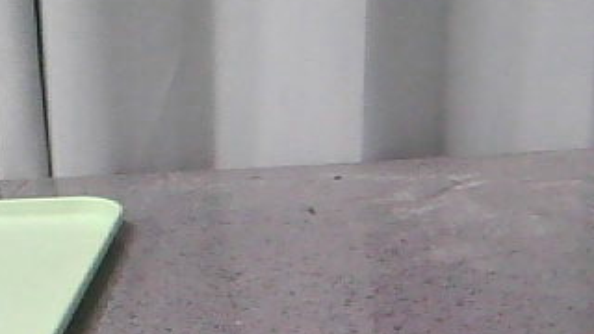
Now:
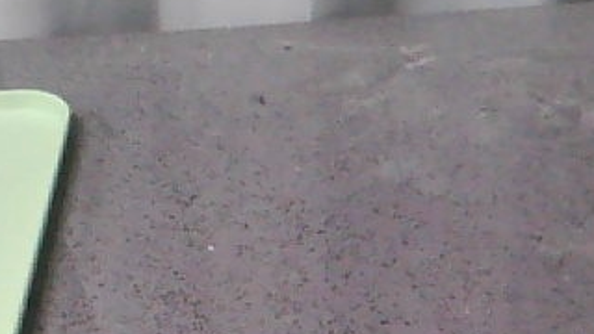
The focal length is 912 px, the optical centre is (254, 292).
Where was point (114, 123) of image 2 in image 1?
[164, 226]
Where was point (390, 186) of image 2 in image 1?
[443, 265]
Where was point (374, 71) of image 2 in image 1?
[423, 192]
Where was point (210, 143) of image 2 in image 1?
[258, 238]
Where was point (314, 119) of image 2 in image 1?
[364, 222]
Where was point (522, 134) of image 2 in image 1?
[579, 230]
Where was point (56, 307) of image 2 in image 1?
out of view
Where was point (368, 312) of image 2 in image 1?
out of view
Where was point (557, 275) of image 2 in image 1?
out of view
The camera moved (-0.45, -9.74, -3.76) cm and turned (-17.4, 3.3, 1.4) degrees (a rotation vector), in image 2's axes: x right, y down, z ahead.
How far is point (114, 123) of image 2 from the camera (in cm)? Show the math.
In image 1: (164, 226)
Lens distortion: small
With the camera's turn undone = (164, 226) rotated by (17.4, -3.3, -1.4) degrees = (96, -67)
Parallax in y = -67 - 123 = -190 px
Pixels from centre = -67 - 292 = -359 px
Depth = (focal length · move down - pixels from centre · move ahead) / parallax = (912 · (-9.74) - (-359) · (-3.76)) / (-190) = (-8882.88 - 1349.84) / (-190) = -10232.72 / (-190) = 53.9 cm
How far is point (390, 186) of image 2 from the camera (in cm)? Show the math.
In image 1: (443, 265)
Lens distortion: small
With the camera's turn undone = (443, 265) rotated by (17.4, -3.3, -1.4) degrees = (393, -26)
Parallax in y = -26 - 186 = -212 px
Pixels from centre = -26 - 292 = -318 px
Depth = (focal length · move down - pixels from centre · move ahead) / parallax = (912 · (-9.74) - (-318) · (-3.76)) / (-212) = (-8882.88 - 1195.68) / (-212) = -10078.56 / (-212) = 47.5 cm
